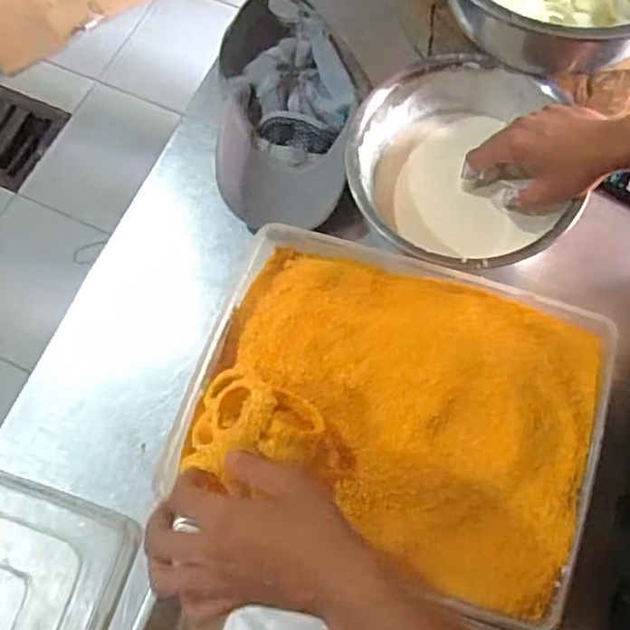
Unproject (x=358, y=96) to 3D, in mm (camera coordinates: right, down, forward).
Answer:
(49, -232, 669)

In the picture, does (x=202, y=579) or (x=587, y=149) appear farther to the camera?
(x=587, y=149)

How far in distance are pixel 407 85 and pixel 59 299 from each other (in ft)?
4.300

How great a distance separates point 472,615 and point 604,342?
0.271m

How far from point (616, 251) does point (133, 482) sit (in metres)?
0.552

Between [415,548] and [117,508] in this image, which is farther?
[117,508]

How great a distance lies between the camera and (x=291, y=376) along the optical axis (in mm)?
599

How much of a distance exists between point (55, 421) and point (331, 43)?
496 millimetres

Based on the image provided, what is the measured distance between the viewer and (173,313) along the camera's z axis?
684 millimetres

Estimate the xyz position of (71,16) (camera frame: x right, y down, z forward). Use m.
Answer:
(-0.698, -0.867, 1.916)

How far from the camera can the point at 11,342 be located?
1683 mm

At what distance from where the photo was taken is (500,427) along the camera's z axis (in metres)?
0.541

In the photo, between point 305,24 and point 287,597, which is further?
point 305,24

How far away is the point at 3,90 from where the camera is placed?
192.6 centimetres

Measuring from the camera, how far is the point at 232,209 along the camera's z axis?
2.266 feet

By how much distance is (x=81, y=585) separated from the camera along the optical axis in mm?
602

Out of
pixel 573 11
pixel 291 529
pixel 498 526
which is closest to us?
pixel 291 529

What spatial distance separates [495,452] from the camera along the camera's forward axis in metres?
0.539

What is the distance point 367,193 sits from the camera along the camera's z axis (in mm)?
628

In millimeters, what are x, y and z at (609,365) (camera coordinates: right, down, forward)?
(278, 47, 569)

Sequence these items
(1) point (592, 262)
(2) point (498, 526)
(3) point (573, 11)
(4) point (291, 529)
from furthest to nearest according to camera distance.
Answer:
(1) point (592, 262), (3) point (573, 11), (2) point (498, 526), (4) point (291, 529)

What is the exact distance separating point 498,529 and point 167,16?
1834 mm

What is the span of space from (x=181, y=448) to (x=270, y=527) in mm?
175
